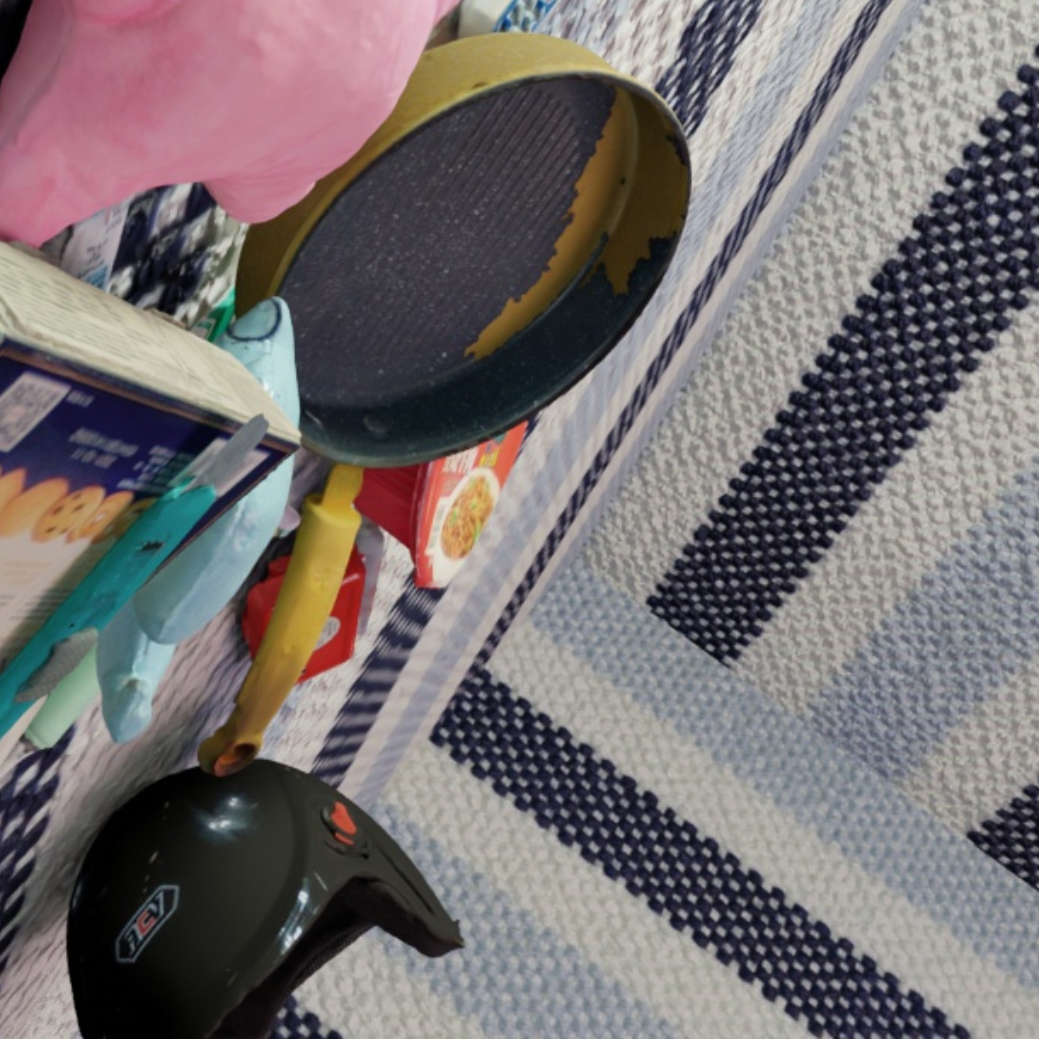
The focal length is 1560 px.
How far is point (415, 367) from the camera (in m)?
0.617
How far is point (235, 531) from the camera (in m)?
0.536
